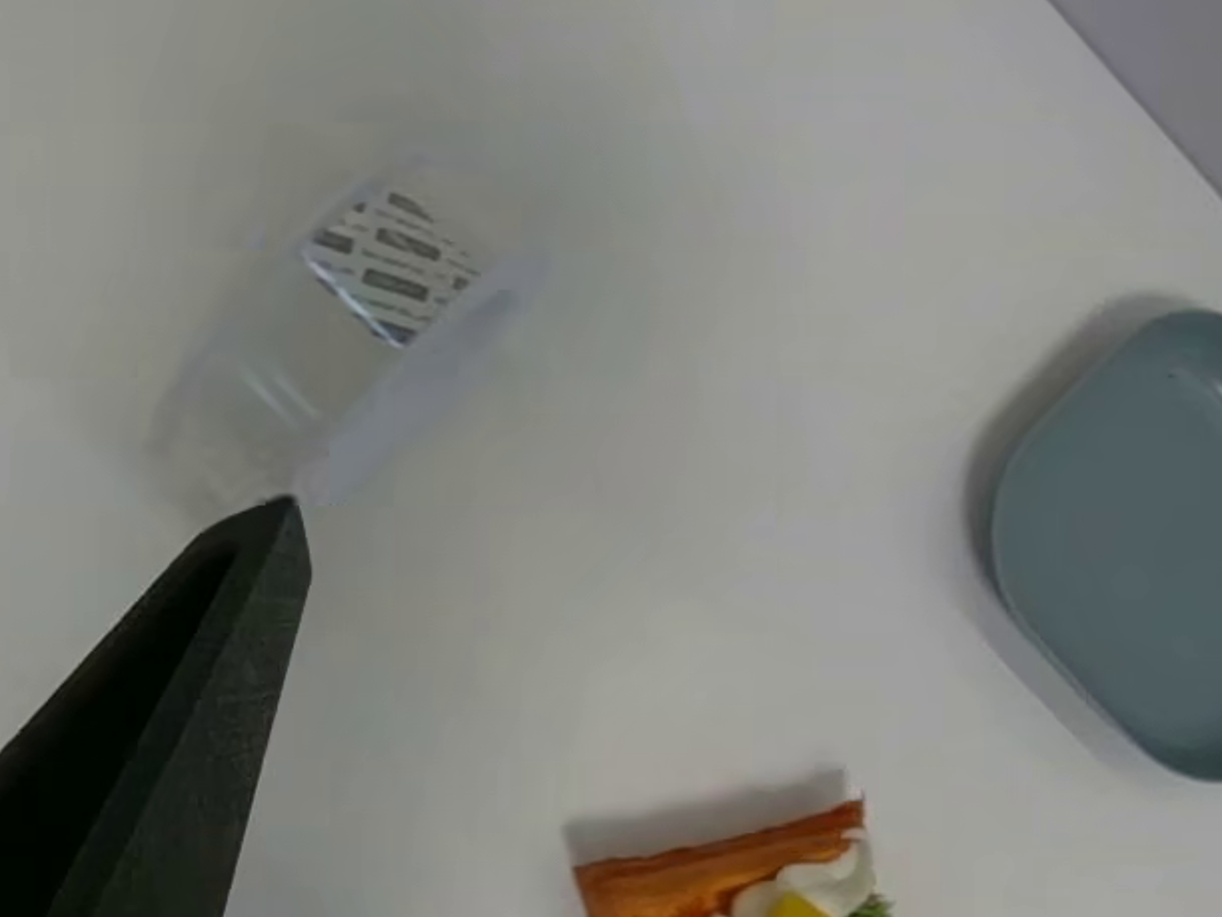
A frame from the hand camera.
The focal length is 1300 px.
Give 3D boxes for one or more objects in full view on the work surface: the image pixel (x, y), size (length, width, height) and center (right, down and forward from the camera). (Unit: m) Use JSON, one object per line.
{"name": "clear plastic box", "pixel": [352, 328], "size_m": [0.125, 0.048, 0.100], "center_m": [-0.054, -0.034, 0.331]}

